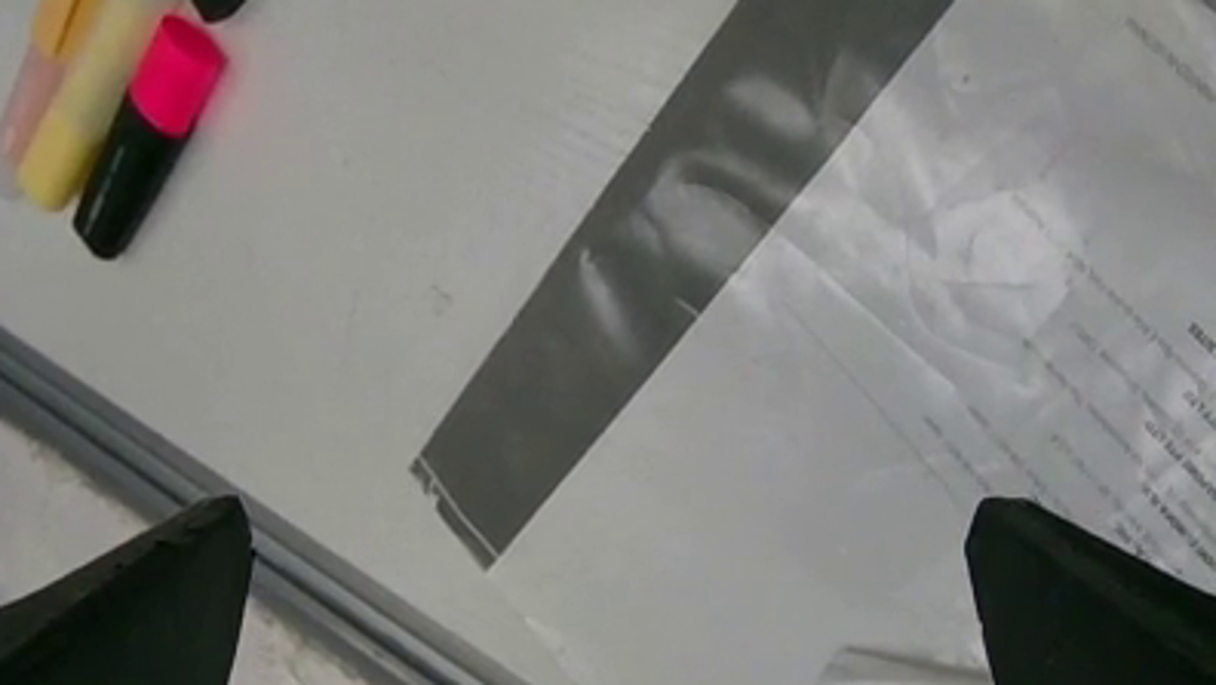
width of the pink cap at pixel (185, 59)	0.025 m.
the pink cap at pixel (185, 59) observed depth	0.398 m.
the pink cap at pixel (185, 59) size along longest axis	0.037 m.
